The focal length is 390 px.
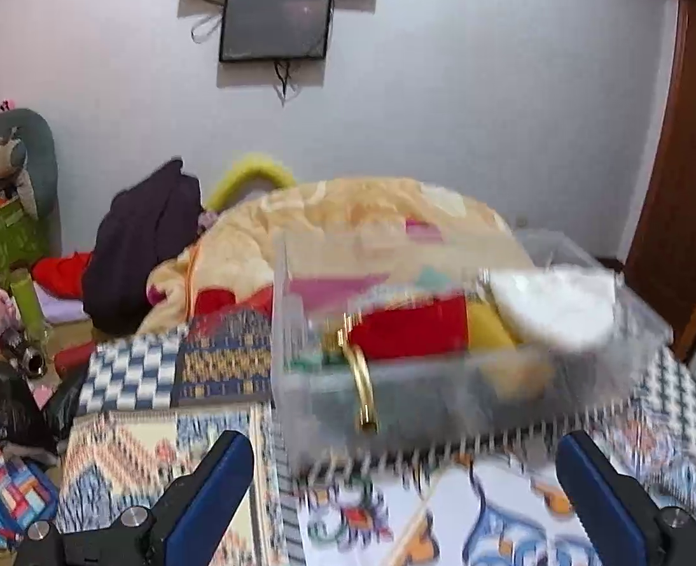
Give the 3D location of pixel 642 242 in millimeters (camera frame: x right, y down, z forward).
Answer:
(1772, -306, 1893)

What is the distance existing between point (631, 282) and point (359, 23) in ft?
7.015

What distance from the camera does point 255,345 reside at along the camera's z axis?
0.304m

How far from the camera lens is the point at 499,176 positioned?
1732 mm

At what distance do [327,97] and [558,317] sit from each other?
58.08 inches

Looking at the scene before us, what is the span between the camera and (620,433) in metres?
0.215

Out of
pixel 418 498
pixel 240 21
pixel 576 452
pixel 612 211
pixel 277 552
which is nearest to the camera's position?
pixel 576 452

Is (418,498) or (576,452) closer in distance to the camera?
(576,452)

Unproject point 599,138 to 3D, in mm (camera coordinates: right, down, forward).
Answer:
(1314, -833, 1698)

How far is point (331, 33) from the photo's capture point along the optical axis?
51.67 inches

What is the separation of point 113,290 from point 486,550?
0.787m

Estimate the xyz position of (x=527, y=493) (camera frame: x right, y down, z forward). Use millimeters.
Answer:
(101, 120, 184)

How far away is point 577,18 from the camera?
1357 millimetres

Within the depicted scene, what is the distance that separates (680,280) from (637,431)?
2.097 m

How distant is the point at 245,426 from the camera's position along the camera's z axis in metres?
0.233

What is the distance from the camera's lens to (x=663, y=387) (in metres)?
0.252

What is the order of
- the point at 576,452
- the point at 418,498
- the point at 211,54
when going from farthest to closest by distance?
the point at 211,54, the point at 418,498, the point at 576,452

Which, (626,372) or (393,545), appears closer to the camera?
(393,545)

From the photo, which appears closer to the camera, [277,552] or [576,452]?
[576,452]

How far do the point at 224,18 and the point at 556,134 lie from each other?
1595 mm

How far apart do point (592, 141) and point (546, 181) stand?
383mm

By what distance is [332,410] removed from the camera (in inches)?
6.99

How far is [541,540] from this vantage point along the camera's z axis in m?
0.156
